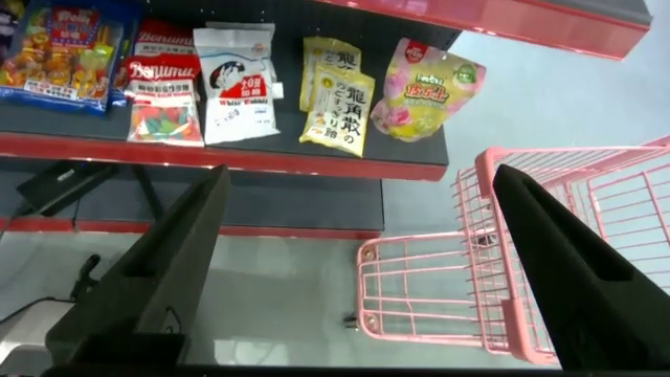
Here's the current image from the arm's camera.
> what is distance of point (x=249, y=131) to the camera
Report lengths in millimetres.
652 millimetres
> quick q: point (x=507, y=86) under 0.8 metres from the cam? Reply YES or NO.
NO
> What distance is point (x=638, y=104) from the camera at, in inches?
69.4 inches
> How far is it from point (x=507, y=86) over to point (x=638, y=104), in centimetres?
78.4 centimetres
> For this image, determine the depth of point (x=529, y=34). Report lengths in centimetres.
39.0 centimetres
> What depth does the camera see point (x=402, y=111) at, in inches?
26.8 inches
